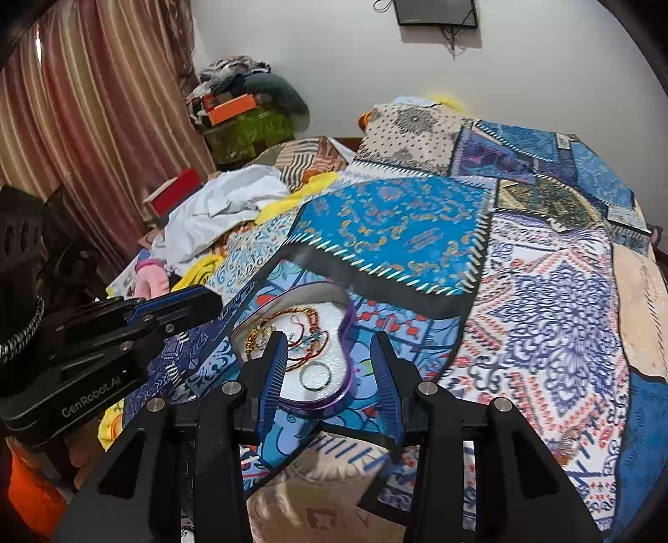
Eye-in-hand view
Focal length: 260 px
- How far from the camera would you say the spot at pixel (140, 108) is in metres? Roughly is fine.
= 1.09
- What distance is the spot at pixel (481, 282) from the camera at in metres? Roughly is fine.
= 0.21
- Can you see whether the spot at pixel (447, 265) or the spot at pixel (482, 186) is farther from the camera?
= spot at pixel (482, 186)
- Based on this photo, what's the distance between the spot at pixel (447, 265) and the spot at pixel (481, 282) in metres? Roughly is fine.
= 0.04
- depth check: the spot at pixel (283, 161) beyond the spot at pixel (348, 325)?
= yep
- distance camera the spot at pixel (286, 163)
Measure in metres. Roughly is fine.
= 1.00
